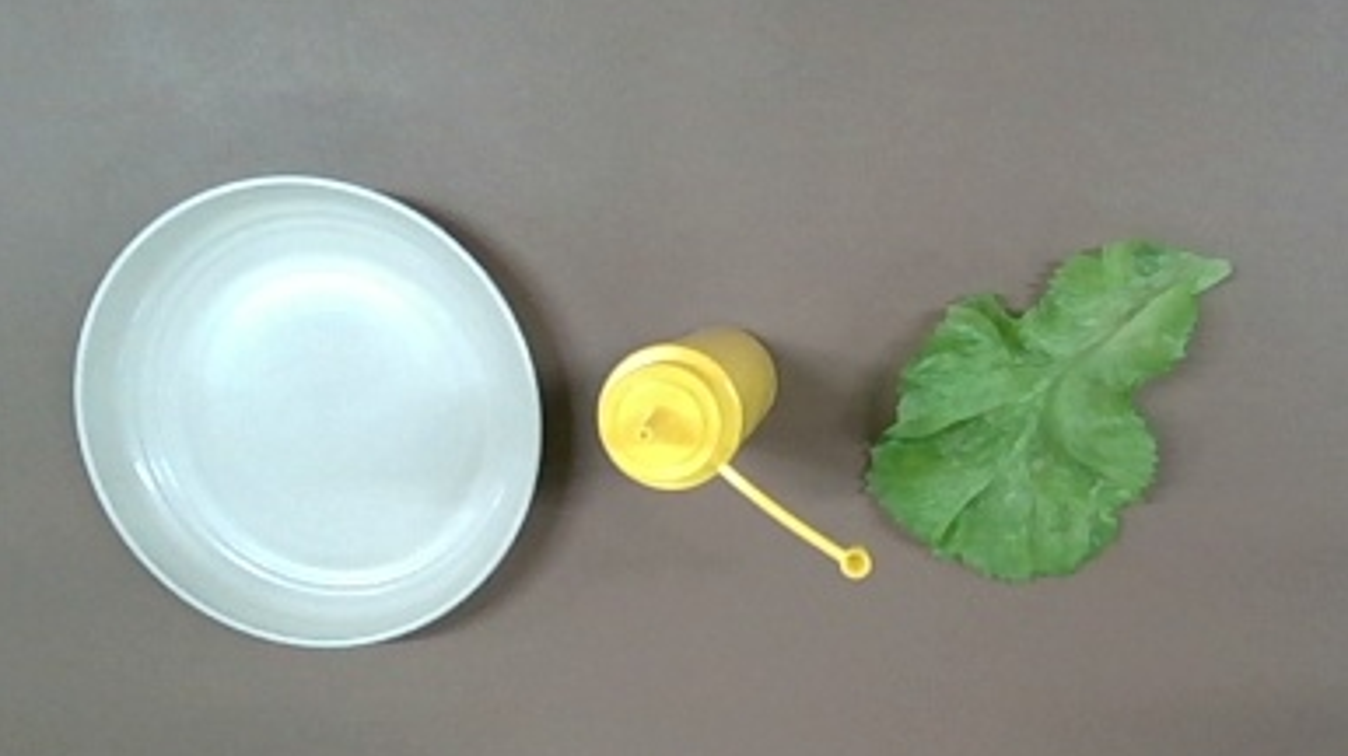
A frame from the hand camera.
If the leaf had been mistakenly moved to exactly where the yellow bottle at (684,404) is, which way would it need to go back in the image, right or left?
right
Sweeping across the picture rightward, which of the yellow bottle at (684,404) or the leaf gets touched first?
the yellow bottle
